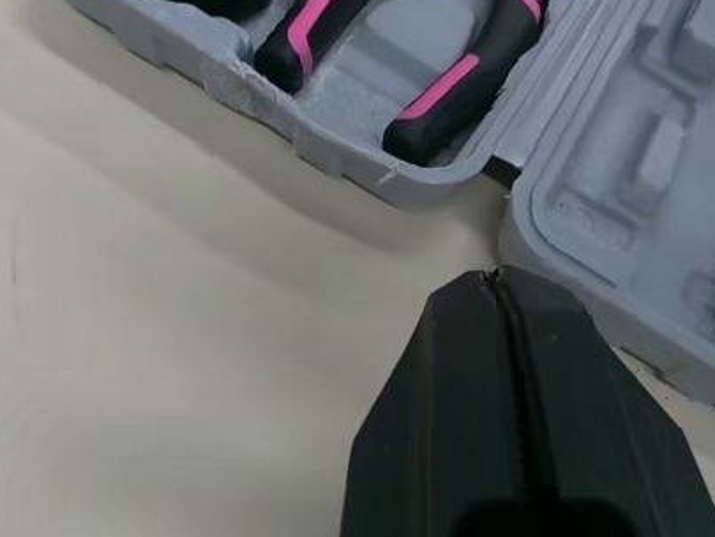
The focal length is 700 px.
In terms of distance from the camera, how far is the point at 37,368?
0.469 feet

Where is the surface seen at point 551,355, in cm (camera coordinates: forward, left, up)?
(6.9, -1.9, -0.9)

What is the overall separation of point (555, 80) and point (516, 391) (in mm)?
124

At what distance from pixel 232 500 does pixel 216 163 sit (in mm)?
74

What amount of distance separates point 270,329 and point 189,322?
0.055ft

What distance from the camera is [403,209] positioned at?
164 mm

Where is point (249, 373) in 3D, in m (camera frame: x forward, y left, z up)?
(0.147, 0.022, -0.022)

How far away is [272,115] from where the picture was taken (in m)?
0.158

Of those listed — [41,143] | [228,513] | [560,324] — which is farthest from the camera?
[41,143]

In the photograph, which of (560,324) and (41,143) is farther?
(41,143)

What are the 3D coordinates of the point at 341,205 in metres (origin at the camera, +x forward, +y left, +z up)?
(0.164, 0.004, 0.015)

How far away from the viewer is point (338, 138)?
5.93 inches

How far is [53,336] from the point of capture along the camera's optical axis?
0.477 ft

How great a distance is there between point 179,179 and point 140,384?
0.046m

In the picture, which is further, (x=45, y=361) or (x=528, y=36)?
(x=528, y=36)

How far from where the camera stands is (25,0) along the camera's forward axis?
0.173 meters

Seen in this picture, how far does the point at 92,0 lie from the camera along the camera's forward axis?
16.1 centimetres

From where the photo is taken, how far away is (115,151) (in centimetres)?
16.2

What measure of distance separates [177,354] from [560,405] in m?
0.101

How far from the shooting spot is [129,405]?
143 mm

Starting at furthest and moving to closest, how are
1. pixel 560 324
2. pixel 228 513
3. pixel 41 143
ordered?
pixel 41 143 → pixel 228 513 → pixel 560 324

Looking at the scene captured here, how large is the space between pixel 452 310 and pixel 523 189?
8.2cm
